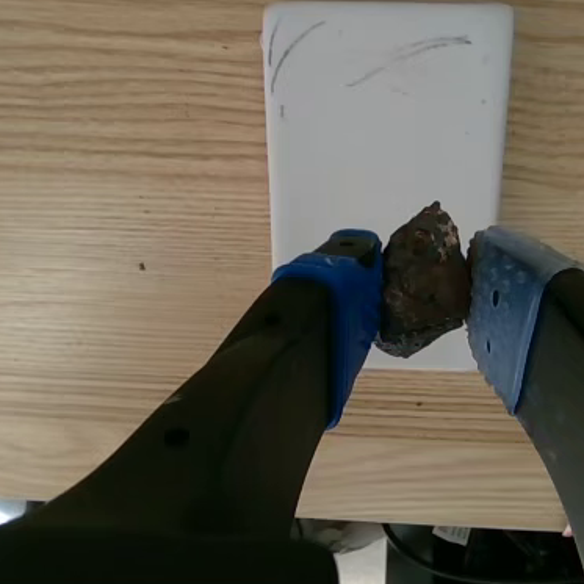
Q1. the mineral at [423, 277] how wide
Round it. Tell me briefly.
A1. roughly 2 cm

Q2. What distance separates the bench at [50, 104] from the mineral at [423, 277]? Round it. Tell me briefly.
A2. That's roughly 12 cm.

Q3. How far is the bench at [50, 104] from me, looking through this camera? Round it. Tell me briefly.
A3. 17 cm.

